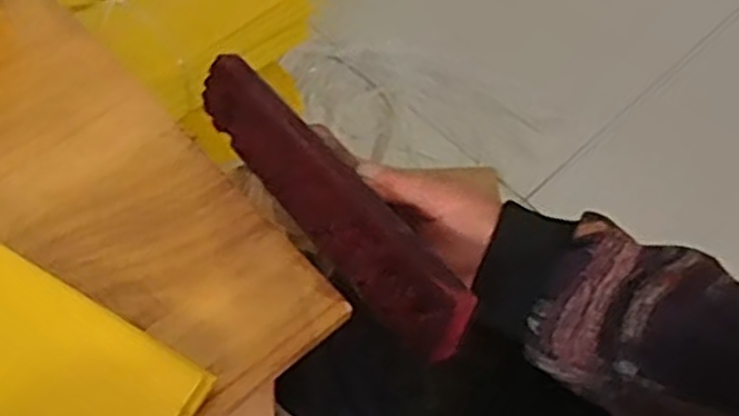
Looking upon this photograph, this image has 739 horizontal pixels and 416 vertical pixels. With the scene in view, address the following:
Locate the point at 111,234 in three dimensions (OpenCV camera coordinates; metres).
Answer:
(-0.163, 0.016, 0.517)

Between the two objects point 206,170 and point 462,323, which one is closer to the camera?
point 462,323

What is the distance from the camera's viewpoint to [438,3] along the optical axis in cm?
175.0

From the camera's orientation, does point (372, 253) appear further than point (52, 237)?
No

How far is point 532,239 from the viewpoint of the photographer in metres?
0.47

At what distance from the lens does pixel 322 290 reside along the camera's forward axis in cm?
51.0

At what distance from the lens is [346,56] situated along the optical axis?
1.17 m

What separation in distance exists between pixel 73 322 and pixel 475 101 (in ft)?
2.66

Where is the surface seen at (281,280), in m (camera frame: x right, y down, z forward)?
(-0.054, 0.045, 0.508)

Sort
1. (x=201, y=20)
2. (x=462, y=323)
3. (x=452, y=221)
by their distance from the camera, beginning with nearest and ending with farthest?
1. (x=462, y=323)
2. (x=452, y=221)
3. (x=201, y=20)

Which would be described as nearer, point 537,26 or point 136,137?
point 136,137

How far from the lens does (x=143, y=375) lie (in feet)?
1.45

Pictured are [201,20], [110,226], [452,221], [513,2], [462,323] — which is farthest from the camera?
[513,2]

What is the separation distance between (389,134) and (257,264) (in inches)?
25.22

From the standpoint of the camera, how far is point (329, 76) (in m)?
1.16

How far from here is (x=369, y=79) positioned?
3.824 feet

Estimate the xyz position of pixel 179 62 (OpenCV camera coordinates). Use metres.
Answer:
(-0.195, -0.148, 0.851)

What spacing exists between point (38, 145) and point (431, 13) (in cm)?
132.4

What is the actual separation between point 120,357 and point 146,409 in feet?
0.11

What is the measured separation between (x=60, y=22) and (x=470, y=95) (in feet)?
2.27

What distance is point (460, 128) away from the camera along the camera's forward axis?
1159 mm

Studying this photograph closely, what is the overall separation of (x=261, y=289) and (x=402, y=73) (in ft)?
2.40

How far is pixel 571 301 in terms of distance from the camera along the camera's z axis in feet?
1.46
